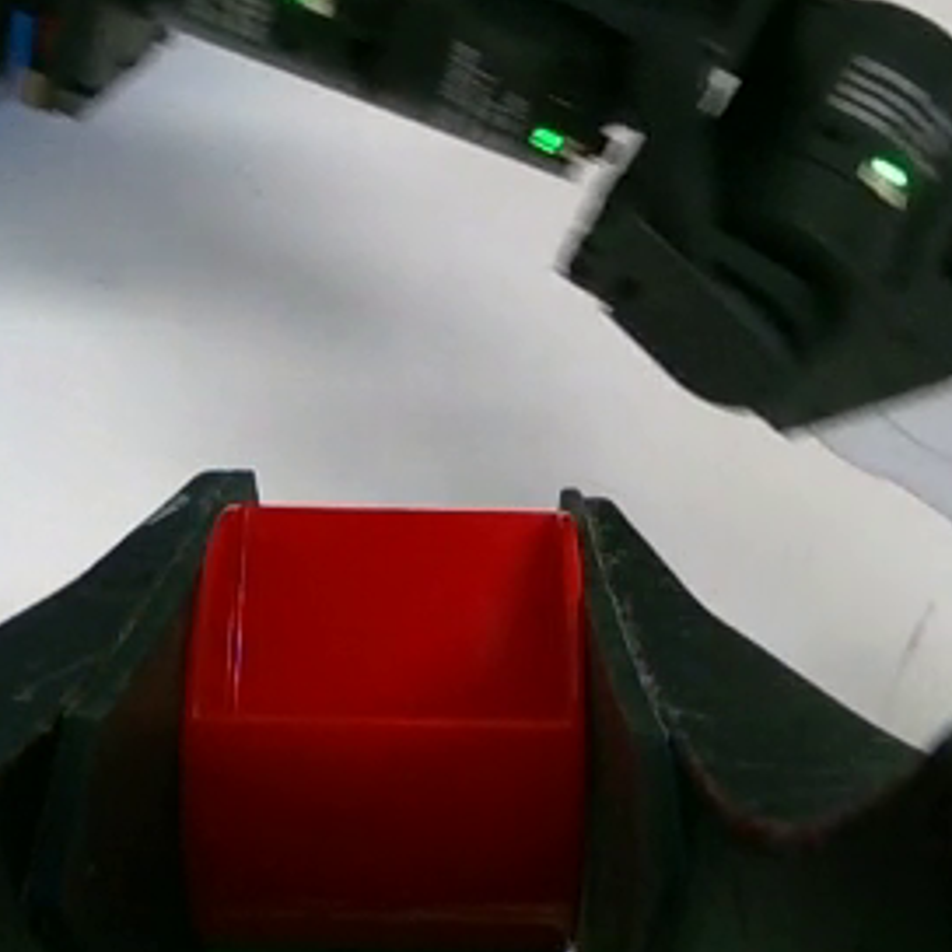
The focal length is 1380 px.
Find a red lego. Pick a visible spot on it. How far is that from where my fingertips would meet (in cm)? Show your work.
Where the fingertips would meet: at (402, 513), depth ≈ 14.9 cm
Red lego: at (383, 659), depth ≈ 11.3 cm
Ahead = object depth − fingertip depth = 11.3 − 14.9 = -3.6 cm
Right of the fingertips ≈ 0.0 cm
Down from the fingertips ≈ 0.8 cm
Total distance = √(ahead² + right² + down²) = √((-3.6)² + 0.0² + 0.8²) = 3.7 cm
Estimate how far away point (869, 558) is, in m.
0.726
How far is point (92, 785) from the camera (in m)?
0.079
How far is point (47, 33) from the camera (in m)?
0.293
